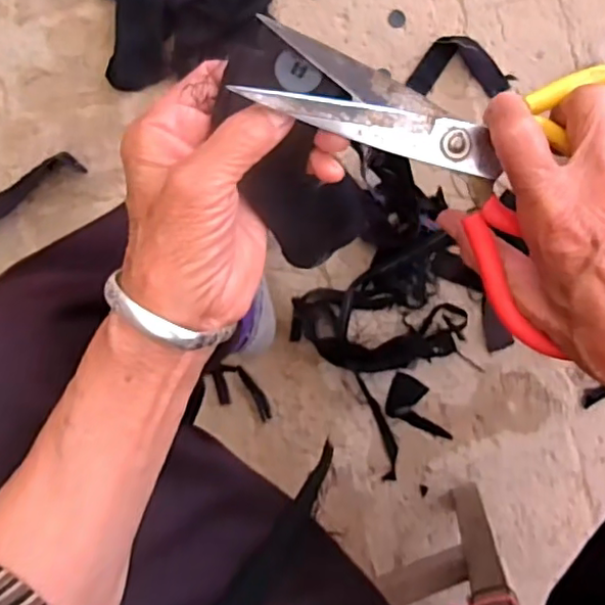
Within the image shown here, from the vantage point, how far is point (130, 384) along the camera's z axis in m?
0.283

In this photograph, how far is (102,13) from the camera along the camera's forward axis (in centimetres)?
74.7

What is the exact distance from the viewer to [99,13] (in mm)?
749

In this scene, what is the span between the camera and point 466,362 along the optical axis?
0.752 m

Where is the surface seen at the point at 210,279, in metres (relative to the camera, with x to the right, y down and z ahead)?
(-0.038, -0.013, 0.266)

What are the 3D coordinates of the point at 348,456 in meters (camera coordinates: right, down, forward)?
(0.058, 0.168, 0.786)

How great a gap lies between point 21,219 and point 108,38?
0.259 meters

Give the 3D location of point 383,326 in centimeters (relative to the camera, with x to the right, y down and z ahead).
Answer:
(9.9, 2.0, 76.2)

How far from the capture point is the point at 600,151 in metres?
0.242

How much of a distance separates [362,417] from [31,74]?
1.993ft

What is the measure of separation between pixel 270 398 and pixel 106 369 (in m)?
0.524

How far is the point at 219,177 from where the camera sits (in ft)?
0.810

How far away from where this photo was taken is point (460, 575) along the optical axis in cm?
61.9

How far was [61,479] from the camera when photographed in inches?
11.57

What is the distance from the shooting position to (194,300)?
26.6 cm
